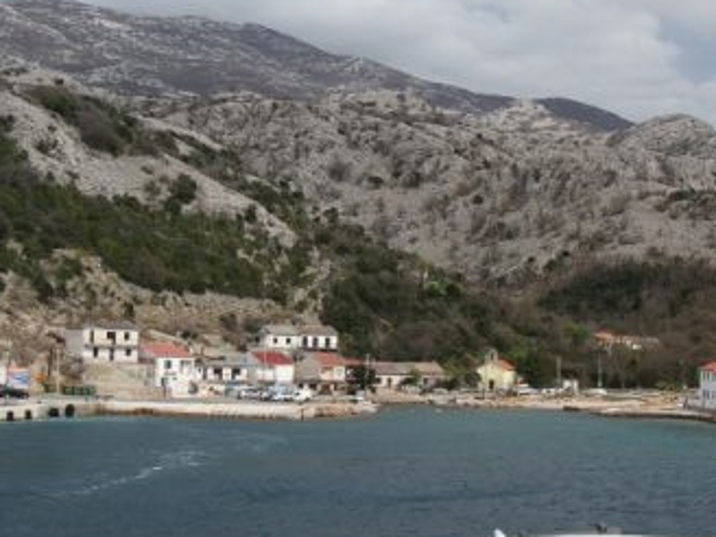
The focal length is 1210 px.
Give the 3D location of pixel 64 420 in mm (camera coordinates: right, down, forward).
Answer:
(-16474, 8619, 71061)

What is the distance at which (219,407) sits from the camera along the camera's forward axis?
79.8 m

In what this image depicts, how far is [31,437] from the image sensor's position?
184 ft

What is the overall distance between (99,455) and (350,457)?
31.7 ft

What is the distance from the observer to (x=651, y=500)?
34027 mm

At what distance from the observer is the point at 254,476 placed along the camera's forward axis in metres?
40.7

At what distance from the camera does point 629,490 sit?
37.1 meters

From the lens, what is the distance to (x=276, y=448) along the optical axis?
175 ft

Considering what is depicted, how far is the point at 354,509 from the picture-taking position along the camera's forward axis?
32.0 metres

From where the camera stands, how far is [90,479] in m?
38.8

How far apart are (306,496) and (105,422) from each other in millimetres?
37204

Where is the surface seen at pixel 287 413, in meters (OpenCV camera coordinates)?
(-4.38, 9.24, 77.97)

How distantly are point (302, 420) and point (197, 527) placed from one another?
4806 cm

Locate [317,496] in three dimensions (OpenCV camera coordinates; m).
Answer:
(-1.10, 6.54, 35.03)

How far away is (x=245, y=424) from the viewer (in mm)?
71729

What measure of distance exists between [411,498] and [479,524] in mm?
5915

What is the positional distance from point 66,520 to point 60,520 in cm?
15
